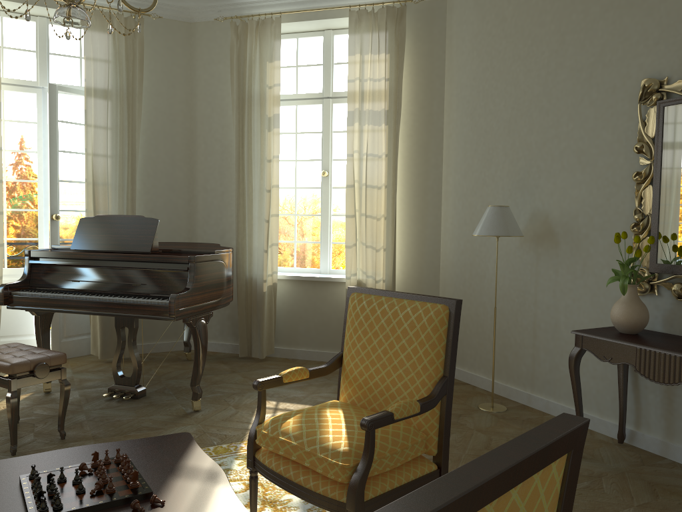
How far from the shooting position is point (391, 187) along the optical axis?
558 cm

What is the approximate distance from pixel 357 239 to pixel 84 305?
2.58 m

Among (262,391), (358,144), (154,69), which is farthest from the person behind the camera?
(154,69)

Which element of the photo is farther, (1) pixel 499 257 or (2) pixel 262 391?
(1) pixel 499 257

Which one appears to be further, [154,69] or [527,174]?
[154,69]

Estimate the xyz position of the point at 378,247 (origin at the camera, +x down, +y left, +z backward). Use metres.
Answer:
(-0.08, -0.35, -5.55)

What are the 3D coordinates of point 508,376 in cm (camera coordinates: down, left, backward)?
(98, -137, -483)

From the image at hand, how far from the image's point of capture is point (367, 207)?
5.61 m

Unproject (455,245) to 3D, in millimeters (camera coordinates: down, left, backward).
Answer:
(-100, -1050, -5398)

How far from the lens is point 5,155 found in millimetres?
5799

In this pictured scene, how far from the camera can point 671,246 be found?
11.6 ft

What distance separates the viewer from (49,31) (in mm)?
5915

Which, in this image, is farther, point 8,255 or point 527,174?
point 8,255

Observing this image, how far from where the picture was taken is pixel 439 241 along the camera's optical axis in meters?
5.60

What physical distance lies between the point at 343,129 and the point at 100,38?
8.24 ft

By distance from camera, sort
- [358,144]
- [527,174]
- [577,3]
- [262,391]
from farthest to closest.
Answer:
1. [358,144]
2. [527,174]
3. [577,3]
4. [262,391]

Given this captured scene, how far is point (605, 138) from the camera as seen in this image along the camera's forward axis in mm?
3996

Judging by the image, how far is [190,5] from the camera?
6058 mm

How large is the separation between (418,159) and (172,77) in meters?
2.74

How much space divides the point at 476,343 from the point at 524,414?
0.88m

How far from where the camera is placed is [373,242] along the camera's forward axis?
18.3ft

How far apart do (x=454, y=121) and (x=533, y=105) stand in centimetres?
95

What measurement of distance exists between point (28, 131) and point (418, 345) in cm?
505
